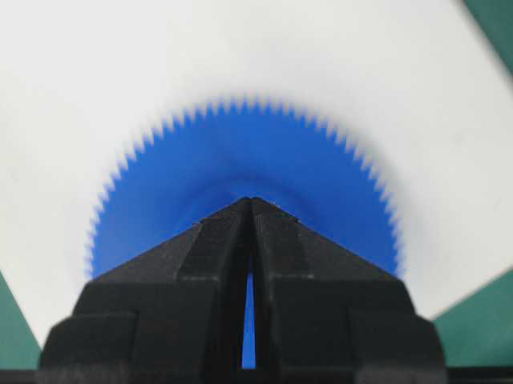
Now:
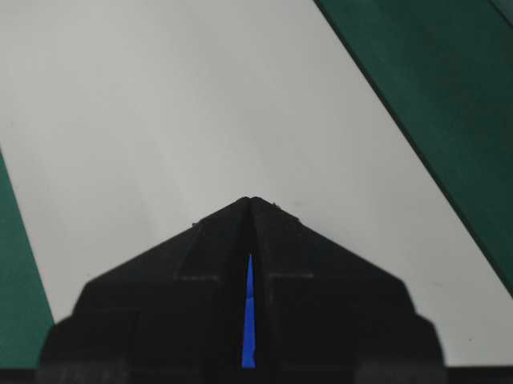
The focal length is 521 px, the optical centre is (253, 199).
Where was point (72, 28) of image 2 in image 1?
out of view
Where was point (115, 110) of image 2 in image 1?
out of view
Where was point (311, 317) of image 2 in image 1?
on the gripper
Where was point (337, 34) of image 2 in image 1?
out of view
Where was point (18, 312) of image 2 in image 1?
out of view
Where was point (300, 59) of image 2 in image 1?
out of view
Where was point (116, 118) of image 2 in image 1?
out of view
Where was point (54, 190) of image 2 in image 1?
out of view
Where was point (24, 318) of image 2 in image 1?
out of view
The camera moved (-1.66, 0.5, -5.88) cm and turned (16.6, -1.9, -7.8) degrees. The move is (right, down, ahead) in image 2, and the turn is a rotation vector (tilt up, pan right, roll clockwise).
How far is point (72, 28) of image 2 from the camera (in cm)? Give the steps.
Same point in image 1: out of view, so can't triangulate
Depth ≈ 36.5 cm
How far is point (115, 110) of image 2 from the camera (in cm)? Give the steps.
Same point in image 1: out of view, so can't triangulate
Depth ≈ 33.5 cm
